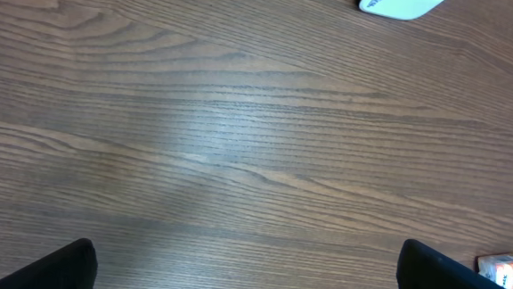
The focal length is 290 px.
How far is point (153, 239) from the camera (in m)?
0.295
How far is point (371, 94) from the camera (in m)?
0.356
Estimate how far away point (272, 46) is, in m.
0.323
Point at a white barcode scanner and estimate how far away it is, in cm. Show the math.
Position in the image: (402, 5)
Edge pixels: (359, 6), (435, 6)
Apparent size = 435 - 359 = 76 px
True size ~ 8.3 cm
Distance = focal length * true size / apparent size = 290 * 8.3 / 76 = 31.7 cm
